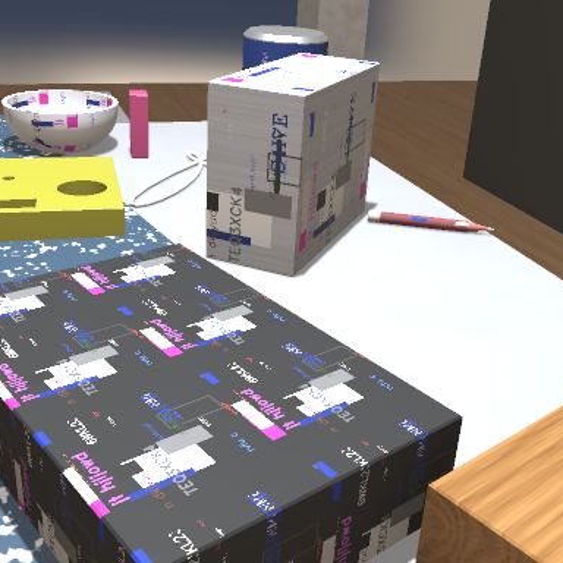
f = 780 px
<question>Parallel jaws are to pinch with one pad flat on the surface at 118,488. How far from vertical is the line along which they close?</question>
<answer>Roughly 0°.</answer>
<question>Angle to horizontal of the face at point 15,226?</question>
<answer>Roughly 90°.</answer>
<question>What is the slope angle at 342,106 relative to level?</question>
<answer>Roughly 90°.</answer>
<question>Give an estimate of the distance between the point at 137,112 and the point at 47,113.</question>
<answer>Roughly 7 centimeters.</answer>
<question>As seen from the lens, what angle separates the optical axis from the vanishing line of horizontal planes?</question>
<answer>Roughly 25°.</answer>
